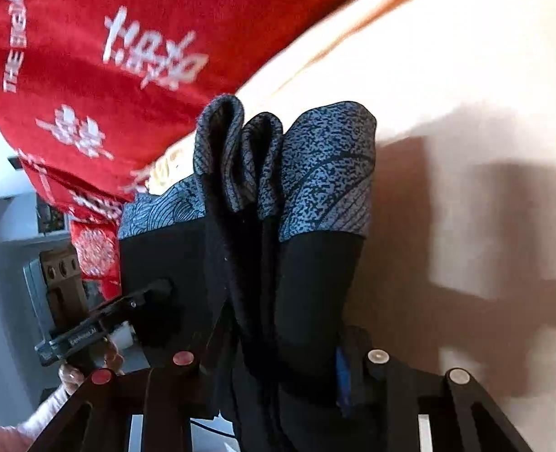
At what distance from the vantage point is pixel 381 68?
6.77 inches

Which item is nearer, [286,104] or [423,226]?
[423,226]

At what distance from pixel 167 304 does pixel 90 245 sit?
5.422ft

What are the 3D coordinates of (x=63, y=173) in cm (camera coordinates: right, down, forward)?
(-71.5, -18.2, 72.2)

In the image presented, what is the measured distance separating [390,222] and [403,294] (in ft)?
0.157

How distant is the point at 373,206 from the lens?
180mm

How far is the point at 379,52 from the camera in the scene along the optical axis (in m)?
0.170

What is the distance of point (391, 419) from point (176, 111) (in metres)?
0.452

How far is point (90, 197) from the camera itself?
1027mm

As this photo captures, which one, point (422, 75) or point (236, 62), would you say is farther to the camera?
point (236, 62)

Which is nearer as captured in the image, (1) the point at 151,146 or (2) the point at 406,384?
(2) the point at 406,384

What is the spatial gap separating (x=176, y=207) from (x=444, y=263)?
171 mm

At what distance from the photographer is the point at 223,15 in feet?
0.641

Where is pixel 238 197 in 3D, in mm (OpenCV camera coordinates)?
(-14, -10, 95)

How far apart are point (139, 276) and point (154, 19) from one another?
0.794 ft

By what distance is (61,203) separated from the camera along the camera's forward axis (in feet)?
4.036

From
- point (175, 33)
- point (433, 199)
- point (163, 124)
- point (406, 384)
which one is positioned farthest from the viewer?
point (163, 124)

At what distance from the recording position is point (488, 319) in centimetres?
12.1

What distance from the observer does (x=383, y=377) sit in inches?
2.50

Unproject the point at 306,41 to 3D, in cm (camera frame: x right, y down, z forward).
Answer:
(2.7, -17.7, 22.5)

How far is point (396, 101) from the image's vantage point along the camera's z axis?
16.7 cm

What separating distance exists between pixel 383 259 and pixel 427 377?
0.119 meters

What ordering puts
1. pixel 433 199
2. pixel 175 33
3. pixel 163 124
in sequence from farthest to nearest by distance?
pixel 163 124, pixel 175 33, pixel 433 199
